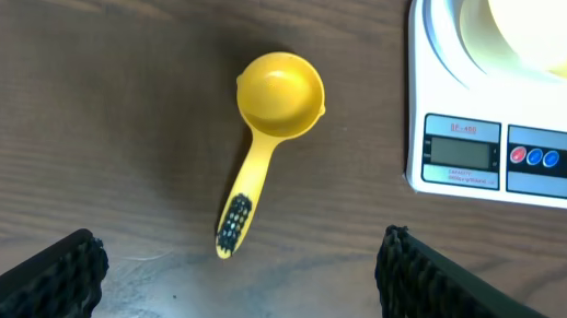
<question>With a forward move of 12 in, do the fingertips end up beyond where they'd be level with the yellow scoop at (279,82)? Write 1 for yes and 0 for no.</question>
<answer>1</answer>
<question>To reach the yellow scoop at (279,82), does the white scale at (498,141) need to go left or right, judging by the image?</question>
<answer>Left.</answer>
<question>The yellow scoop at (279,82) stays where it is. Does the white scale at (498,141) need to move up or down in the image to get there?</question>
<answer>Up.</answer>
